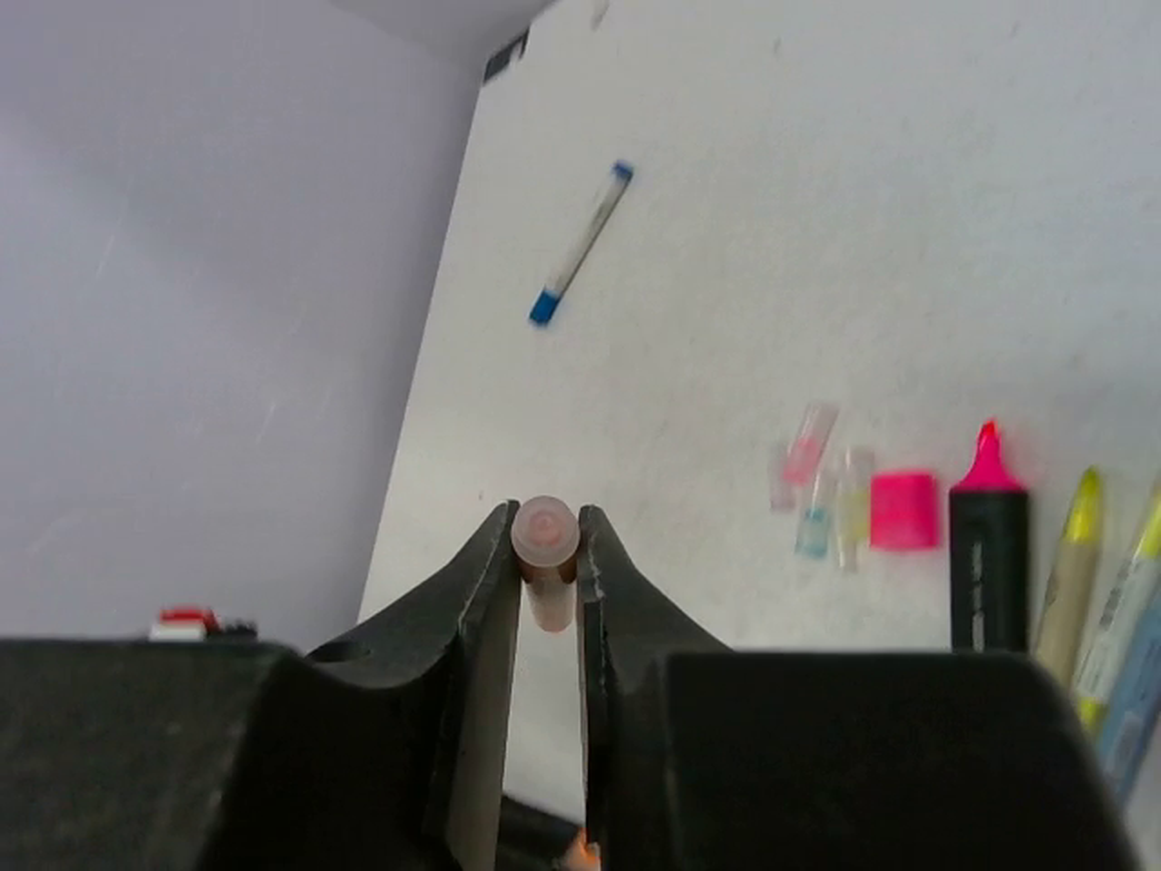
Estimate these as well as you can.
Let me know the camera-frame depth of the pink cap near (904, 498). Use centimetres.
I'd estimate 28 cm.
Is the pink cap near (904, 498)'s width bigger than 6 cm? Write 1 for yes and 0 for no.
0
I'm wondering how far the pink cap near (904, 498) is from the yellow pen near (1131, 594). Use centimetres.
The distance is about 8 cm.
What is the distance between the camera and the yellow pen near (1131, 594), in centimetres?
Depth: 22 cm.
